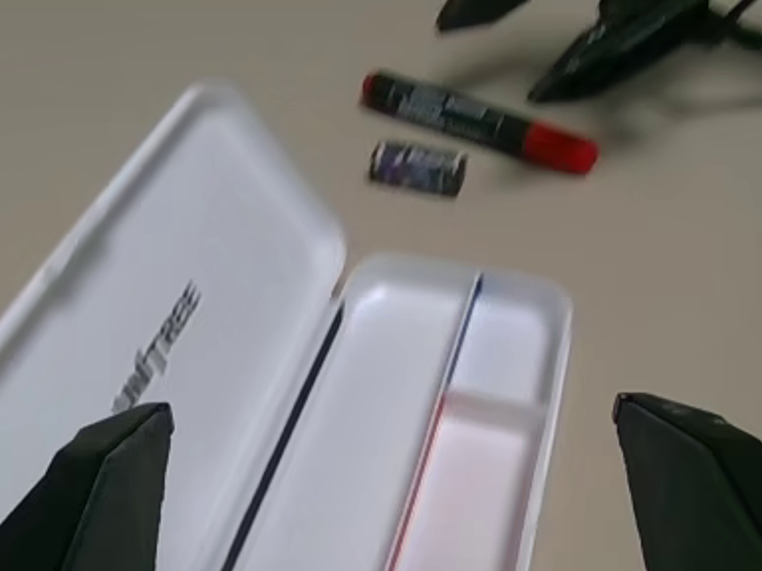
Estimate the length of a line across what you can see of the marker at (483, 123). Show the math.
Real size ~ 12.4 cm
Edge pixels: (363, 84), (595, 160)
Apparent size = sqrt((595 - 363)**2 + (160 - 84)**2) = 244 px
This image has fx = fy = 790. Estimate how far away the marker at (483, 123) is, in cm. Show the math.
Distance = focal length * real size / apparent size = 790 * 12.4 / 244 = 40.1 cm
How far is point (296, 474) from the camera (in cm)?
25.9
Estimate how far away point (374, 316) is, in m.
0.30
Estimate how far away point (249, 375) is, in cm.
26.5
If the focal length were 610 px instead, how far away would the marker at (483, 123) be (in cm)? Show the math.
Distance = focal length * real size / apparent size = 610 * 12.4 / 244 = 31.0 cm
